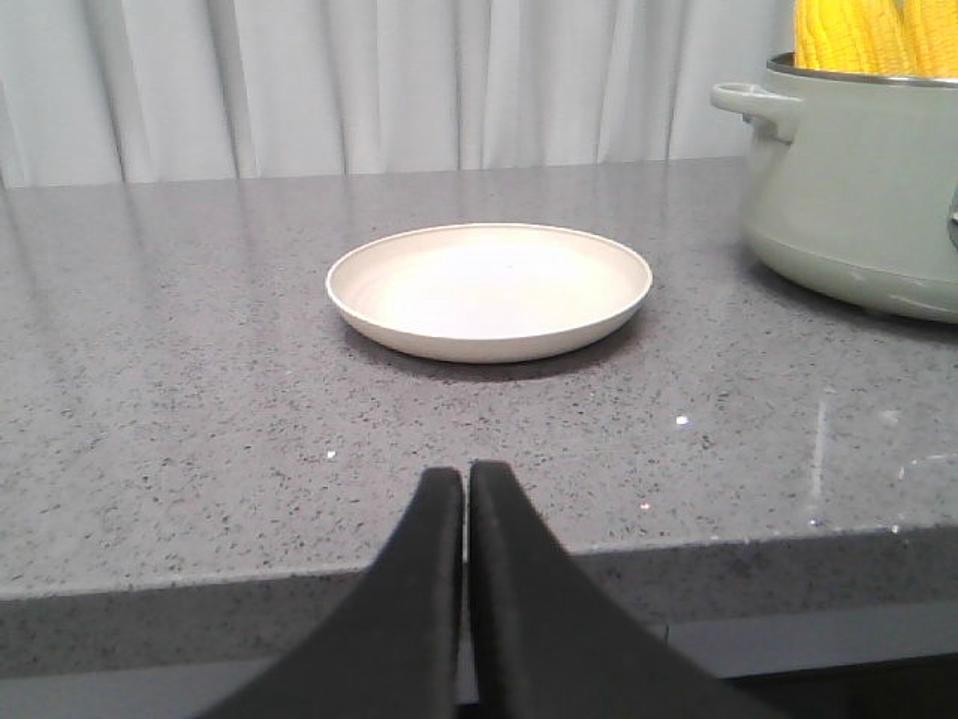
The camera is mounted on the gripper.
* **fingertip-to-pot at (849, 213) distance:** 0.37m
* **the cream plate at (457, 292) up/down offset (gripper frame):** down: 0.08m
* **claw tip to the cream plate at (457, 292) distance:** 0.37m
